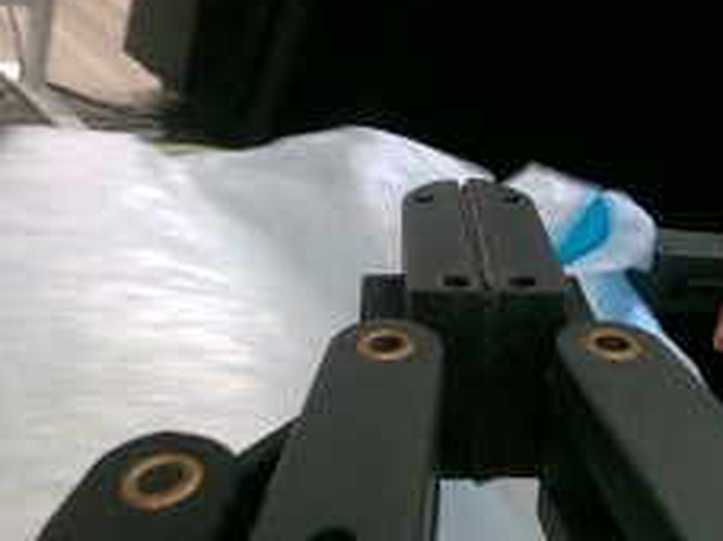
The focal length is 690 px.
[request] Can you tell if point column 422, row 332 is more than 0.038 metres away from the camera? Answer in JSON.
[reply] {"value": true}
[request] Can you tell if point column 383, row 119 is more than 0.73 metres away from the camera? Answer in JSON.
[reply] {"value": true}
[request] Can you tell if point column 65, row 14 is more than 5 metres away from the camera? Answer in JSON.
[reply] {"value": false}
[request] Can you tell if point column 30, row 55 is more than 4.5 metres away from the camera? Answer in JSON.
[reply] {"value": false}
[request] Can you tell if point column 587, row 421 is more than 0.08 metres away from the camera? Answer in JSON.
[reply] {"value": false}
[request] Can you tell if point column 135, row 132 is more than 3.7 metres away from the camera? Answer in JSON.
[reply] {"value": false}
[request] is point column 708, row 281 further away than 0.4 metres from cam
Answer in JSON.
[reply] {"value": false}
